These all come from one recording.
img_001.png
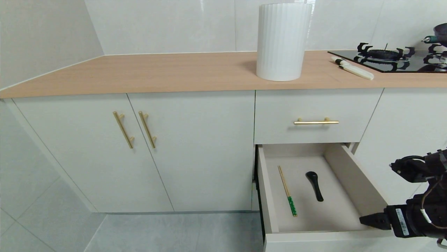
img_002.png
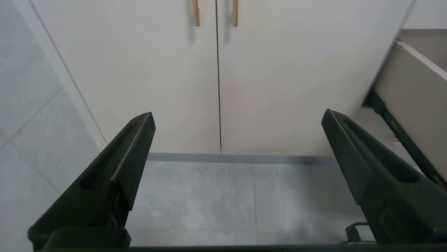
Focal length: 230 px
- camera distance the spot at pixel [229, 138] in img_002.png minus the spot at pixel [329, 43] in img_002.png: 9.8 inches
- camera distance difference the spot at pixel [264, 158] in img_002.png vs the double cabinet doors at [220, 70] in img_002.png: 13.3 inches
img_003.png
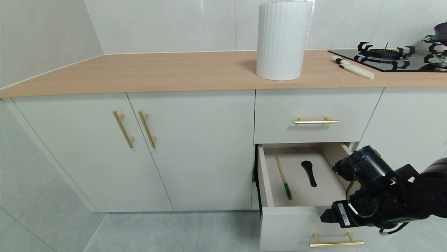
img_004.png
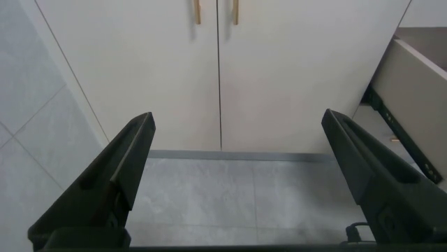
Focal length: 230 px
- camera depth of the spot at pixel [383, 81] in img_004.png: 23.4 inches
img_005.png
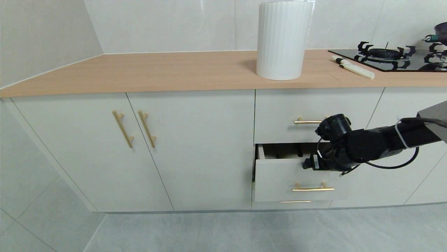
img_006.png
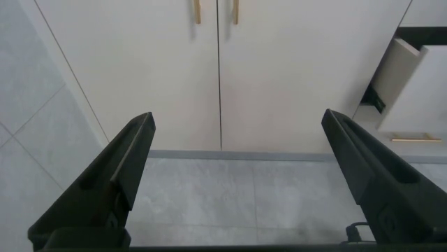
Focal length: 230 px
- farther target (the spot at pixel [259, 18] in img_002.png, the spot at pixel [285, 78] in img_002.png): the spot at pixel [285, 78] in img_002.png
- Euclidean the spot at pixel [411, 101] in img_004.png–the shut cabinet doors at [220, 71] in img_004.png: 17.9 inches
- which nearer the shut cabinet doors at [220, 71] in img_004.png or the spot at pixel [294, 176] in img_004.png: the shut cabinet doors at [220, 71] in img_004.png
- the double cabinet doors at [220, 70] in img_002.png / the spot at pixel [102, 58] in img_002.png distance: 12.0 inches
